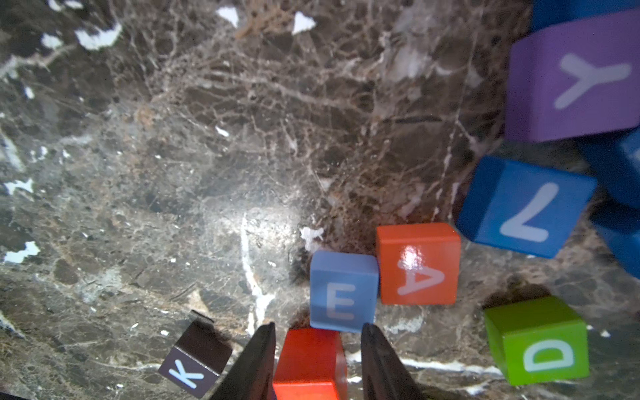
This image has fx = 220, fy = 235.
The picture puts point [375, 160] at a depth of 9.5 cm.
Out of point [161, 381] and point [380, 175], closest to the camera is point [380, 175].
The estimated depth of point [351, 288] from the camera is 9.7 cm.
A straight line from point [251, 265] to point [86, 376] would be 17.0 cm long.
